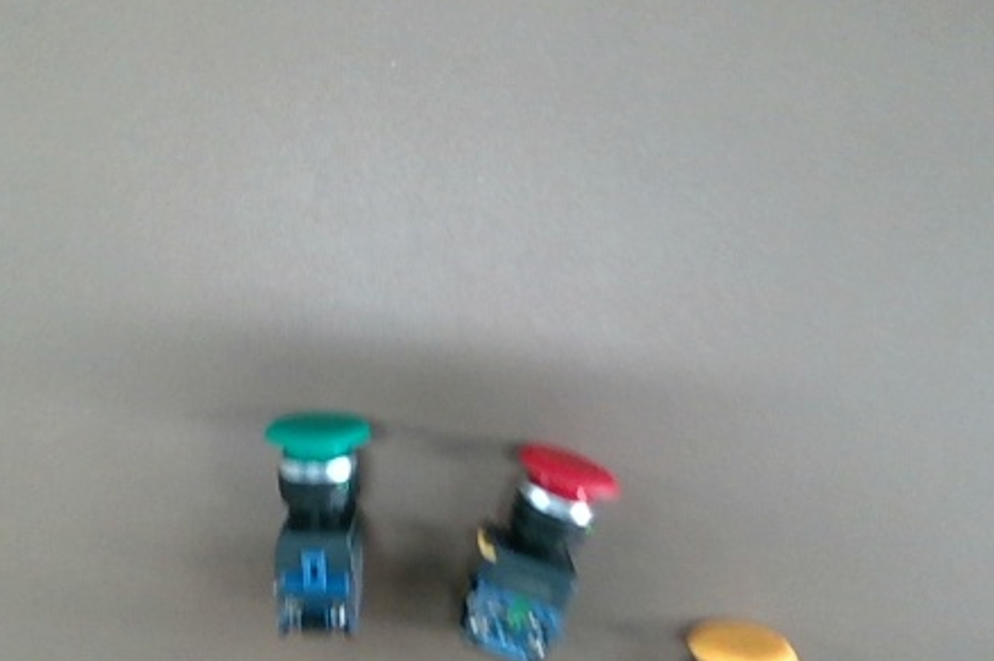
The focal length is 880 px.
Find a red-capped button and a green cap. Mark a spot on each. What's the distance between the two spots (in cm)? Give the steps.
Red-capped button: at (569, 476), depth ≈ 31.9 cm
Green cap: at (311, 438), depth ≈ 31.5 cm
Offset in the image plane ≈ 9.4 cm
Depth offset = 31.9 - 31.5 = 0.4 cm
Distance = √(offset in the image plane² + depth offset²) = √(9.4² + 0.4²) = 9.4 cm
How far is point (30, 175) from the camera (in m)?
0.34
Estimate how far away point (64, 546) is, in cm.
35.9
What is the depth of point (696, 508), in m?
0.35
